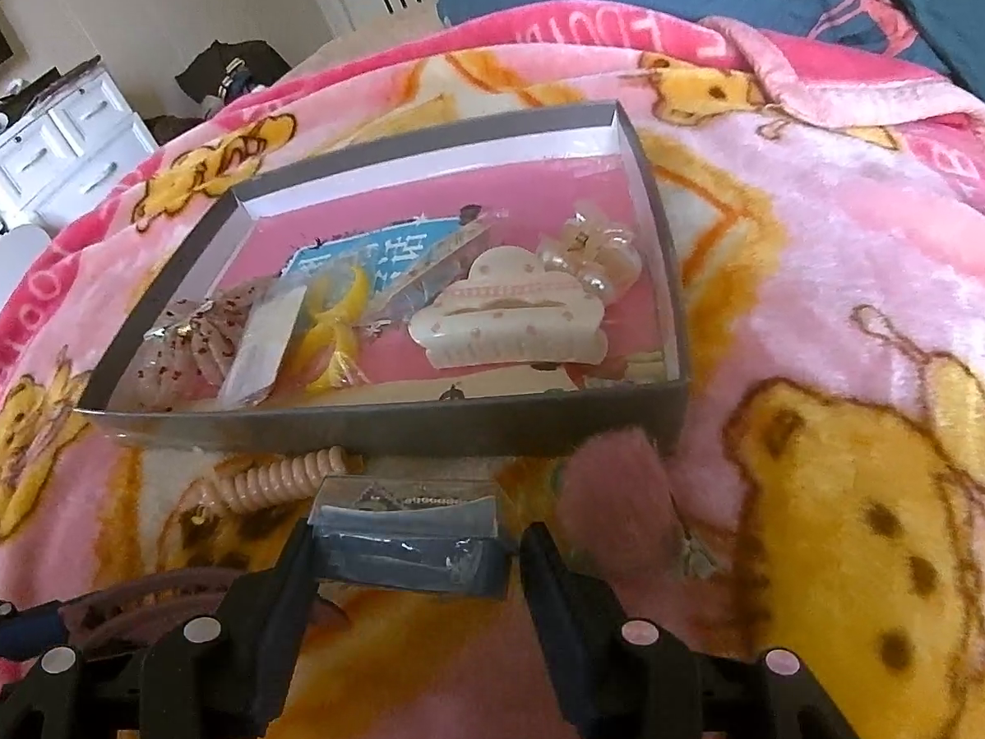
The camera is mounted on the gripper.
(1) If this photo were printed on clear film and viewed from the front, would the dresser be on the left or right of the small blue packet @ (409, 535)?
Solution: left
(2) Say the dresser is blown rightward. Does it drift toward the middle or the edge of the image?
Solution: the middle
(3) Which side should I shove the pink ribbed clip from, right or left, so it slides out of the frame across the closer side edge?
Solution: right
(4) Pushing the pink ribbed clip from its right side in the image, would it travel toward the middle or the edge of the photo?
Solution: the edge
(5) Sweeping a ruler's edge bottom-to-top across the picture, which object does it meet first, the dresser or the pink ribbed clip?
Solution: the pink ribbed clip
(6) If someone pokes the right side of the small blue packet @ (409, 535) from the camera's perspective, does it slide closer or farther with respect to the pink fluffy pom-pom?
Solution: farther
